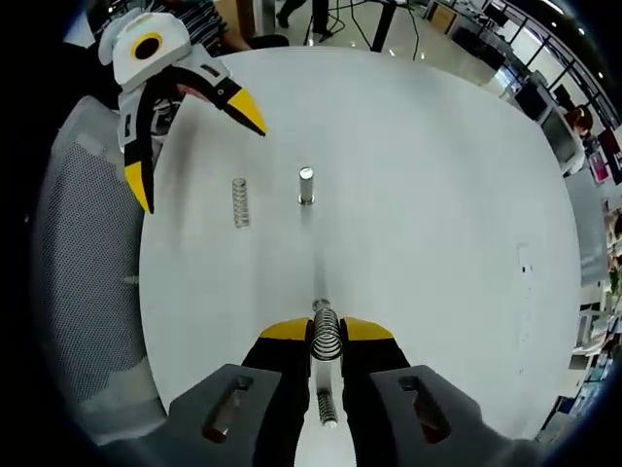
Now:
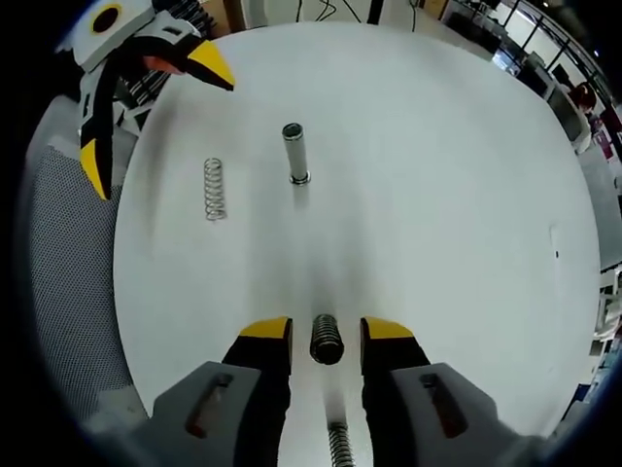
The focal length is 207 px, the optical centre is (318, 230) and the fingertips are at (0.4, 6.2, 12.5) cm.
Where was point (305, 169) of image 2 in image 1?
[311, 194]
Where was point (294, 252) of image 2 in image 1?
[300, 261]
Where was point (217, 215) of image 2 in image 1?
[242, 223]
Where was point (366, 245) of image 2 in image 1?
[355, 258]
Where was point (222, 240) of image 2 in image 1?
[245, 244]
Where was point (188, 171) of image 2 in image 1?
[213, 179]
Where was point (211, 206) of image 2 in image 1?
[238, 216]
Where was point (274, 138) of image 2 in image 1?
[288, 165]
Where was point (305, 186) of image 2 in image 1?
[310, 206]
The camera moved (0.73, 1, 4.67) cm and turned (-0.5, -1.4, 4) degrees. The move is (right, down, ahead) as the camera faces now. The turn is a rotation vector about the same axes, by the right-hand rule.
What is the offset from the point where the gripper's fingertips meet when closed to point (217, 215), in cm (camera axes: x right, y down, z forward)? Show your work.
In image 1: (242, 223)
Lens distortion: too large to triangulate
Depth ≈ 14.9 cm
Right of the camera ≈ -8.0 cm
Down from the camera ≈ -1.2 cm
From the fingertips = (right, down, depth) - fingertips = (-8.0, -1.2, 14.9) - (0.4, 6.2, 12.5) = (-8.4, -7.4, 2.4) cm
Would the fingertips close on that exact spot? no
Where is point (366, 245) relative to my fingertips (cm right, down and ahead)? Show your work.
In image 1: (355, 258)
Lens distortion: small
Without the rotation = (355, 258) rotated by (0.5, 1.4, -4) degrees = (362, 253)
Parallax in y = 253 - 245 = 8 px, too small to triangulate
Depth ≈ 14.5 cm
Right of the camera = (x - centre x) * depth / focal length = (366 - 318) * 14.5 / 207 = 3.4 cm
Down from the camera = (y - centre y) * depth / focal length = (245 - 230) * 14.5 / 207 = 1.1 cm
From the fingertips = (right, down, depth) - fingertips = (3.4, 1.1, 14.5) - (0.4, 6.2, 12.5) = (3.0, -5.1, 2.0) cm
Would the fingertips close on that exact spot? no
